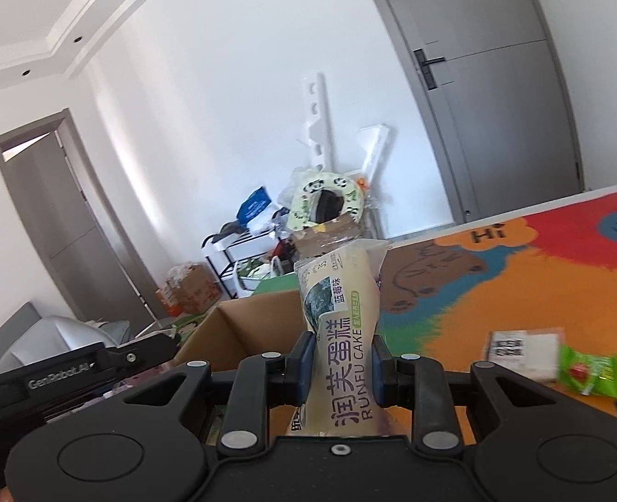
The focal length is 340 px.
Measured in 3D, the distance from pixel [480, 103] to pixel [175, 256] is 246 centimeters.
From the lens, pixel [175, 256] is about 270 centimeters away.
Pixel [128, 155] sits 237 centimeters from the camera.
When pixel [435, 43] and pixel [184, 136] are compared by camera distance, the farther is pixel [184, 136].
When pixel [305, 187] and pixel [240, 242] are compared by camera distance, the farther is pixel [240, 242].
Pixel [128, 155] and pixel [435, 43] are 228 centimeters apart.
